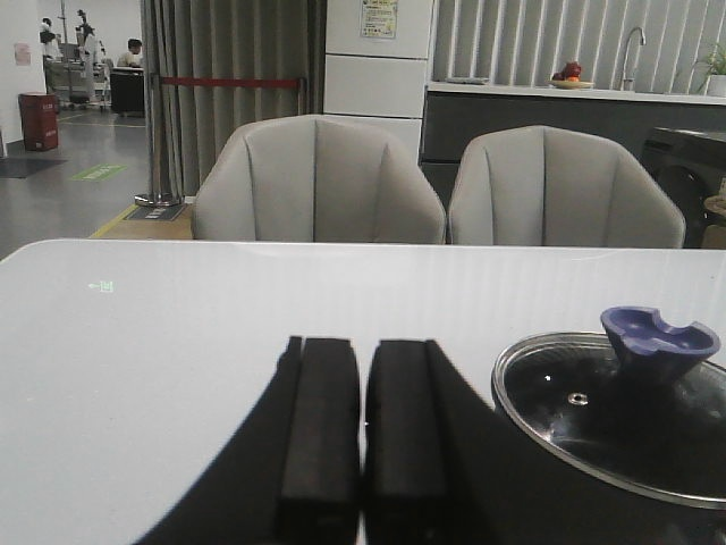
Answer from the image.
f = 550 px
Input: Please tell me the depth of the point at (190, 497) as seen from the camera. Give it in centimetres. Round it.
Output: 6
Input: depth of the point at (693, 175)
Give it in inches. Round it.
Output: 80
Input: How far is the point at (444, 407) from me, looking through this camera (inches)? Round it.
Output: 3
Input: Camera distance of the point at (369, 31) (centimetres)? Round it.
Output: 315
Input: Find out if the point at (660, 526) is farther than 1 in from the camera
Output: Yes
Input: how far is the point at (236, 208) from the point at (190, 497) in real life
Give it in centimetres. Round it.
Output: 105
